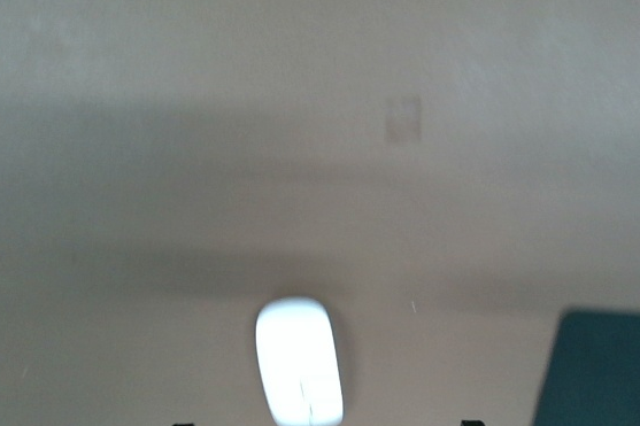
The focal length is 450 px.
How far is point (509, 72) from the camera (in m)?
0.29
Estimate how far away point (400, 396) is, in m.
0.37
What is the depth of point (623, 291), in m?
0.34
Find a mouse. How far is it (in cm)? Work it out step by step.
Location: (294, 338)
Opposite edges: (260, 370), (335, 359)
Apparent span = √((335 − 260)² + (370 − 359)²) = 76 px
Physical span ≈ 5.8 cm
Distance from the camera = focal length × physical span / apparent span = 450 × 5.8 / 76 = 34.3 cm
